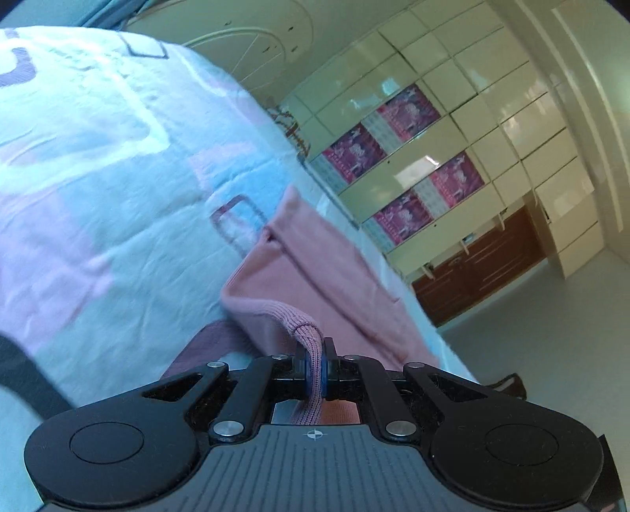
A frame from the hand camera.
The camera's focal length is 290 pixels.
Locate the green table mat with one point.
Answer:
I can't tell, because I don't see any green table mat.
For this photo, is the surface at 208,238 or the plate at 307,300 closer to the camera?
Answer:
I can't see the plate here.
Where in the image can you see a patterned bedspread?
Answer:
99,197
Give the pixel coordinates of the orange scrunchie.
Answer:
This image doesn't seem to have an orange scrunchie in it.
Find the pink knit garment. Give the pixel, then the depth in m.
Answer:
315,272, 0.4m
